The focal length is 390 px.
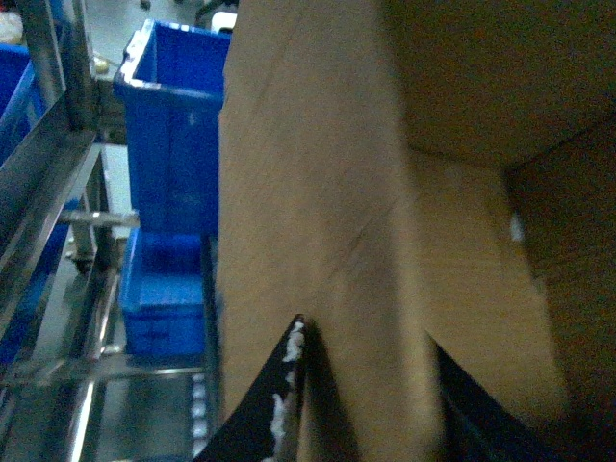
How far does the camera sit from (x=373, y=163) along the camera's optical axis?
6.9 cm

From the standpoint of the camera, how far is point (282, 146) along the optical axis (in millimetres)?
120

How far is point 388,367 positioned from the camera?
6.6cm

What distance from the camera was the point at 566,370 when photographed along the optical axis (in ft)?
1.03

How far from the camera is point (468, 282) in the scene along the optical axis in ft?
1.03

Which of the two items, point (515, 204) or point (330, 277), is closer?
point (330, 277)

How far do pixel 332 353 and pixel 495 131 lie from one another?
295mm

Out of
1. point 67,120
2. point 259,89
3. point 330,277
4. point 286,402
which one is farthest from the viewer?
point 67,120

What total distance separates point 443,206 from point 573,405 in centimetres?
18.9

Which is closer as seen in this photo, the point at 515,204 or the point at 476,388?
the point at 476,388

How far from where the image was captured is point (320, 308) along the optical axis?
3.56 inches

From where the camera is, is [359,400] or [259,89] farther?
[259,89]

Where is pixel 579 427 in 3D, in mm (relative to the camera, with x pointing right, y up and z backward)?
(204, -147, -300)

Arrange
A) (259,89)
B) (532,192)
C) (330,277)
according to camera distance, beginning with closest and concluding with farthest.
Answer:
(330,277) < (259,89) < (532,192)

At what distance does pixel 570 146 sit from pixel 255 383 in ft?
1.21

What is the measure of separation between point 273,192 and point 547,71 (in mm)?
220

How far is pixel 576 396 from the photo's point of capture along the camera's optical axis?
307 mm

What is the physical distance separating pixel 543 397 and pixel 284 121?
1.015ft

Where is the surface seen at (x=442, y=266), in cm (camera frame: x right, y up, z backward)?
(10.0, -2.1, -31.1)

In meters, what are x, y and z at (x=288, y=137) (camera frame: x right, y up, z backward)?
(-0.009, 0.030, -0.115)

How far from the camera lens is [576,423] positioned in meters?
0.30

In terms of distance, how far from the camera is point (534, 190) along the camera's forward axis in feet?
1.18
